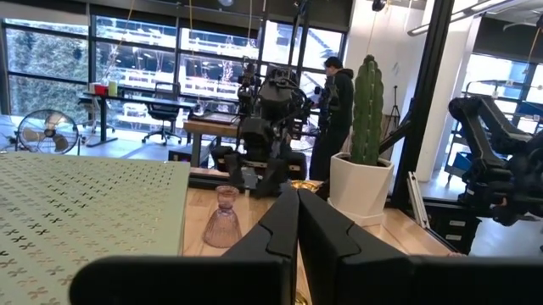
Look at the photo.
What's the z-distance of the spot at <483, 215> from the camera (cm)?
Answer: around 79.6 cm
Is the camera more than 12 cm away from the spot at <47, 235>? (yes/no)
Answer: yes
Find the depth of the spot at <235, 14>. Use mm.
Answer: around 4398 mm
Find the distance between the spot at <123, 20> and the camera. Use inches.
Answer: around 168.0 in
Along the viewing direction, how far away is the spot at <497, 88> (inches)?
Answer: around 181.8 in
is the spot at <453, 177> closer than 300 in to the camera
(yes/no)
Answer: yes
